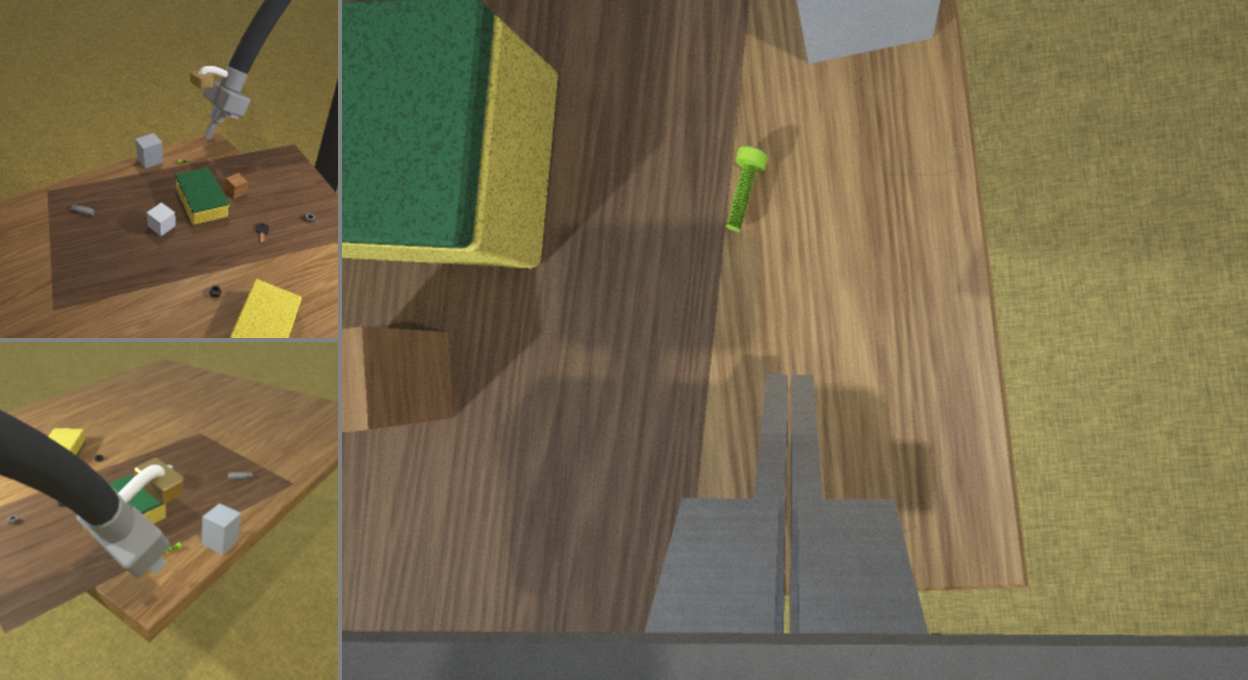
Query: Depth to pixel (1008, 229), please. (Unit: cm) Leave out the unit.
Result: 90.1
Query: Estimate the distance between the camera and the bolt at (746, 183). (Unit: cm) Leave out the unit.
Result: 15.5
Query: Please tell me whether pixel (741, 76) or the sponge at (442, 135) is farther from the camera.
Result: pixel (741, 76)
